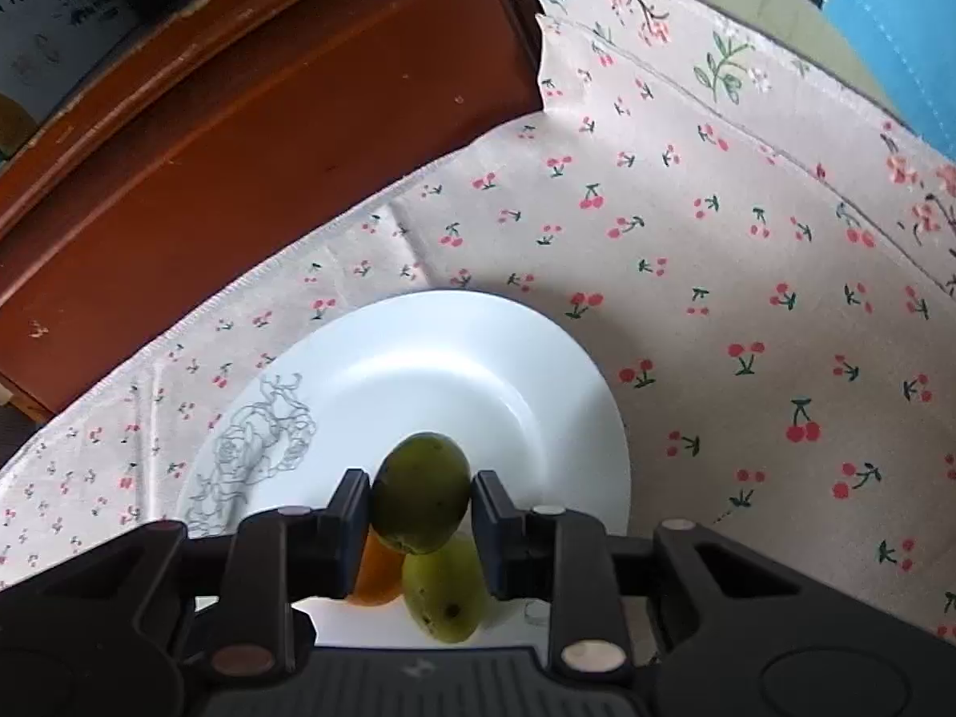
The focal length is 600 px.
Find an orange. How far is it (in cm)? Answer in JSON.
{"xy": [378, 584], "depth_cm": 19.1}
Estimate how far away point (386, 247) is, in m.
0.337
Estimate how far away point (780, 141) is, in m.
0.176
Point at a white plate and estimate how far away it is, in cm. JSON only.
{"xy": [480, 371], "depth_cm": 24.8}
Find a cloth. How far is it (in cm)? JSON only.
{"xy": [809, 400], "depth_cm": 17.7}
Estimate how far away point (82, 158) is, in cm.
28.1
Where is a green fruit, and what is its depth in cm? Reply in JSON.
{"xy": [423, 479], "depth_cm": 13.6}
